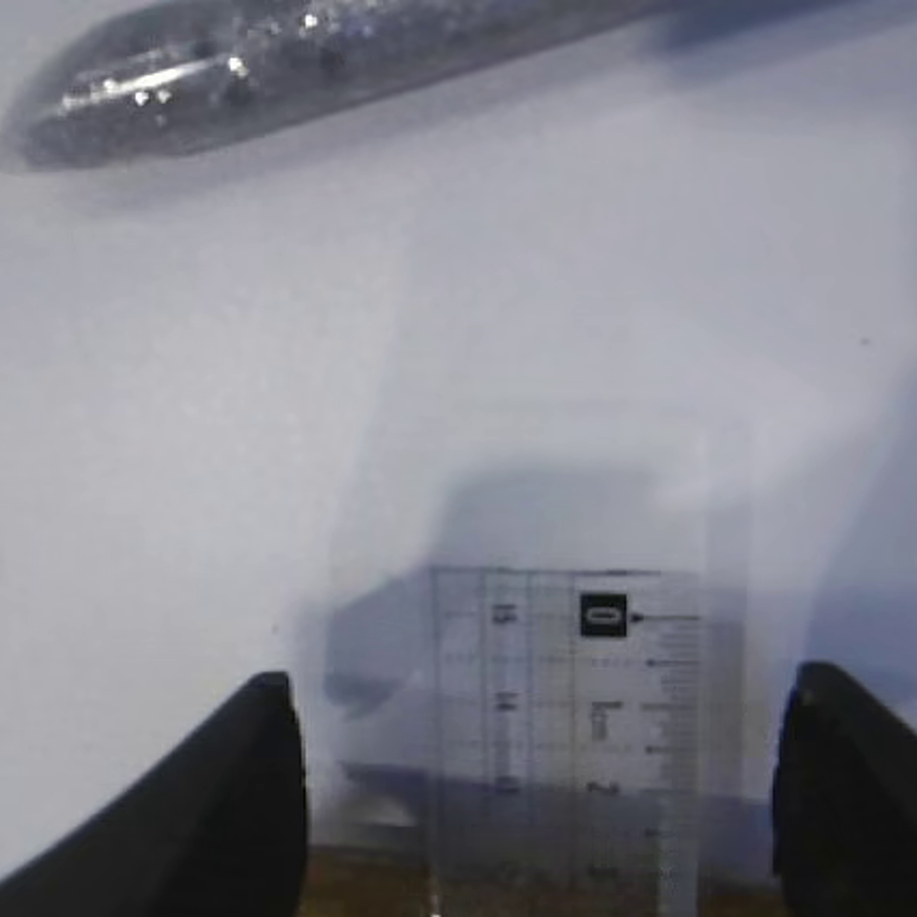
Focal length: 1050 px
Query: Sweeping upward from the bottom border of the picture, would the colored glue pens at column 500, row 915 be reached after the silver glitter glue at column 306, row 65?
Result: no
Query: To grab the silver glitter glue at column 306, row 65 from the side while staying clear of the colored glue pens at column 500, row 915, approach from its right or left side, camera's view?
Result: left
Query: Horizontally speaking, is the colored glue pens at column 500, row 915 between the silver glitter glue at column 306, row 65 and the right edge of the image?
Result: yes
